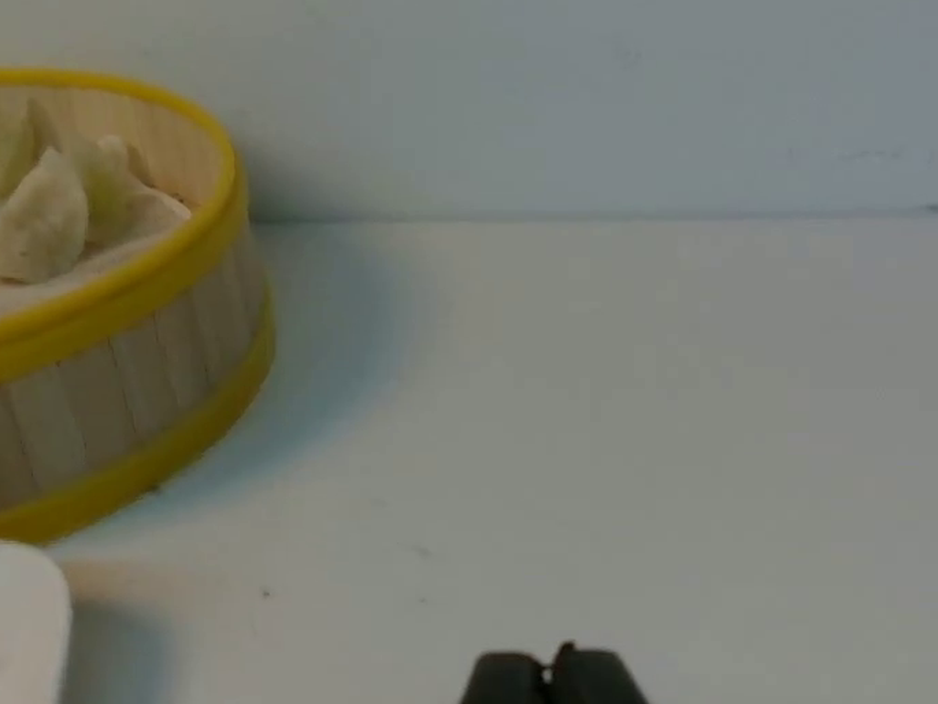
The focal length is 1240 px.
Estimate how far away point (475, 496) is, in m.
0.415
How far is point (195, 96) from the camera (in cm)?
57.0
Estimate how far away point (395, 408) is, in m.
0.464
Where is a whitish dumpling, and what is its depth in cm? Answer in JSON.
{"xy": [26, 251], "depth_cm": 48.7}
